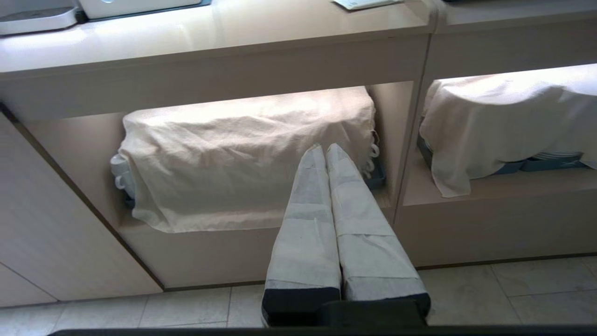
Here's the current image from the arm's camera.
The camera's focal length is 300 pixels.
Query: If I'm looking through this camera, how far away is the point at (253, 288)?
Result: 46.0 inches
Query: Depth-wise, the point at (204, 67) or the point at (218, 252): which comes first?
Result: the point at (204, 67)
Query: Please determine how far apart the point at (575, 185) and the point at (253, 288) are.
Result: 43.5 inches
